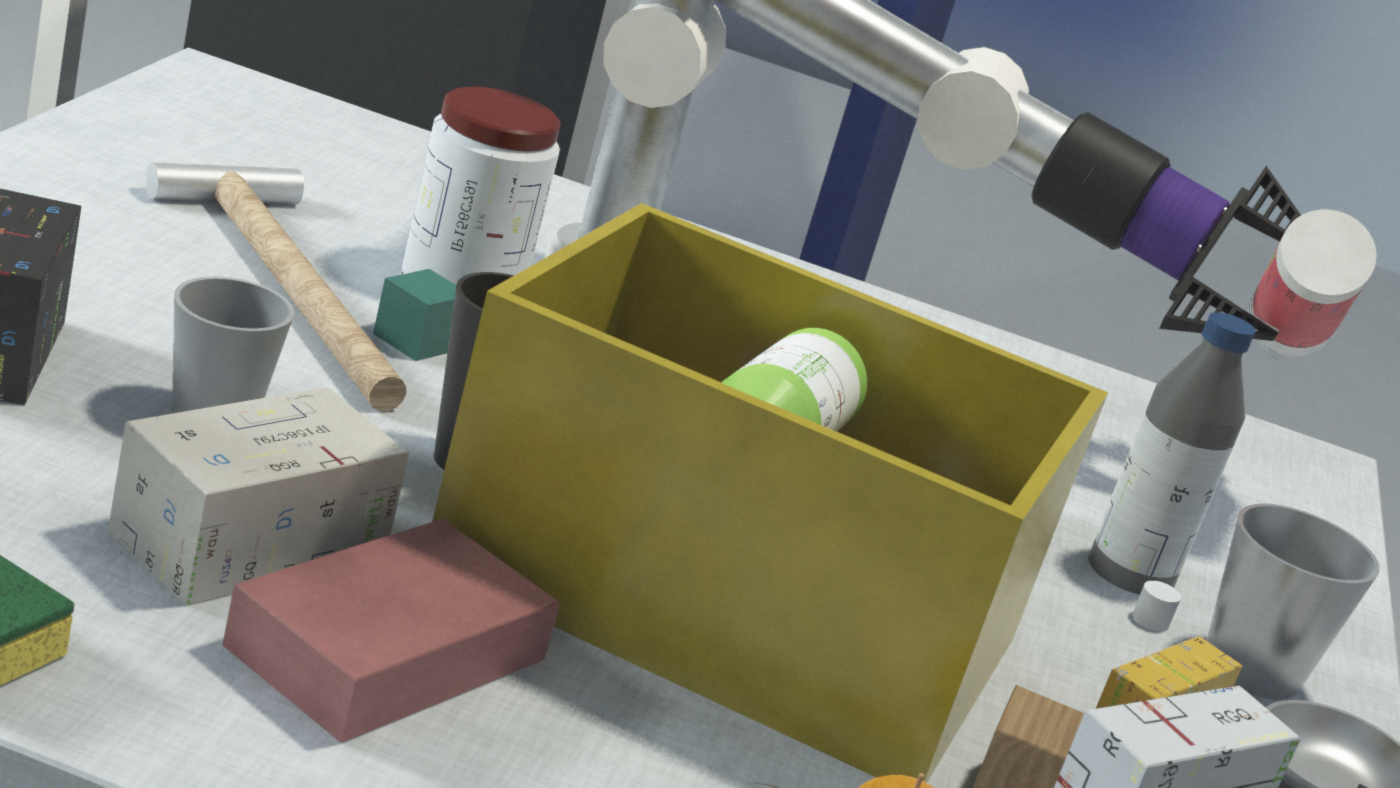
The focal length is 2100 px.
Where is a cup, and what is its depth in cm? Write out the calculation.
Position in the image: (223, 350)
Opposite edges: (173, 344), (282, 346)
Size in pixels = sqrt((282 - 173)**2 + (346 - 344)**2) = 109 px
Physical size ~ 6.2 cm
Distance = focal length * physical size / size in pixels = 2100 * 6.2 / 109 = 119.4 cm
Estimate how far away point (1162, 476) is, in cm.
132.6
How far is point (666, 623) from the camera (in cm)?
111.6
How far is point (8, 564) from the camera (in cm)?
100.9
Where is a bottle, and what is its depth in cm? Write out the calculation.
Position in the image: (1312, 281)
Opposite edges: (1269, 264), (1349, 308)
Size in pixels = sqrt((1349 - 1269)**2 + (308 - 264)**2) = 91 px
Physical size ~ 6.0 cm
Distance = focal length * physical size / size in pixels = 2100 * 6.0 / 91 = 138.5 cm
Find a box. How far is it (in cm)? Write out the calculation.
Position in the image: (252, 489)
Opposite edges: (109, 521), (404, 470)
Size in pixels = sqrt((404 - 109)**2 + (521 - 470)**2) = 299 px
Physical size ~ 15.5 cm
Distance = focal length * physical size / size in pixels = 2100 * 15.5 / 299 = 108.9 cm
